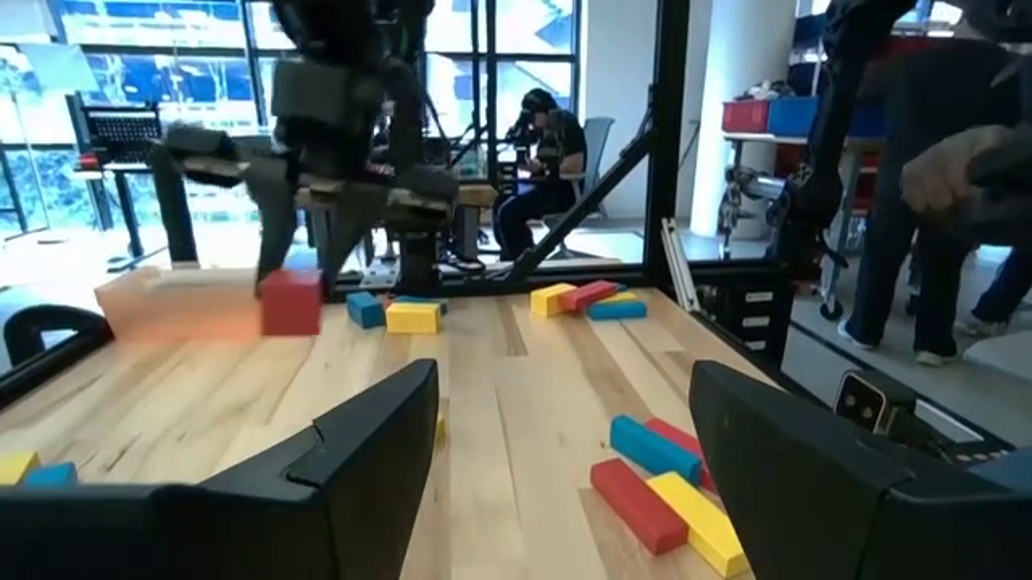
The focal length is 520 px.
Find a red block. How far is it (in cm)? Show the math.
Pixel: (639, 506)
Edge pixels: (595, 465), (676, 546)
Size in the image = √((676 − 595)² + (546 − 465)²) = 115 px
Actual size ≈ 7.3 cm
Distance = focal length × actual size / size in the image = 520 × 7.3 / 115 = 33.0 cm
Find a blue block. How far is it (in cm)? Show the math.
Pixel: (639, 443)
Edge pixels: (611, 429), (698, 478)
Size in the image = √((698 − 611)² + (478 − 429)²) = 100 px
Actual size ≈ 7.3 cm
Distance = focal length × actual size / size in the image = 520 × 7.3 / 100 = 38.0 cm
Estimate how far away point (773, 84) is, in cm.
361.1
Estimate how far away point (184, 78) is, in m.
3.539
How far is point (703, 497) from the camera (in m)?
0.331
